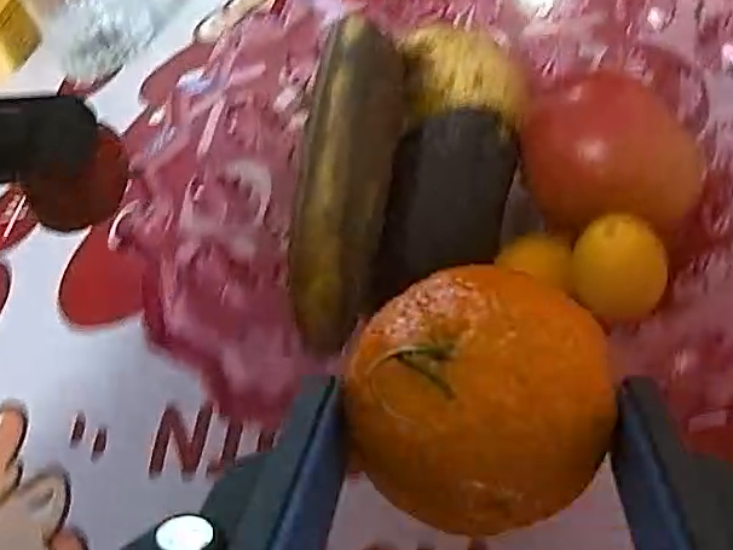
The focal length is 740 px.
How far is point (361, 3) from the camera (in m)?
0.347
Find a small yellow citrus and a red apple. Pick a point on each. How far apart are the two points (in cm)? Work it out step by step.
Small yellow citrus: pixel (619, 266), depth ≈ 22.8 cm
Red apple: pixel (606, 146), depth ≈ 24.3 cm
Gap across the image ≈ 3.9 cm
Depth gap = 24.3 − 22.8 = 1.5 cm
Total distance = √(gap across the image² + depth gap²) = √(3.9² + 1.5²) = 4.2 cm
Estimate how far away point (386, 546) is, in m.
0.219
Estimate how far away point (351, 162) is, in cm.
21.3
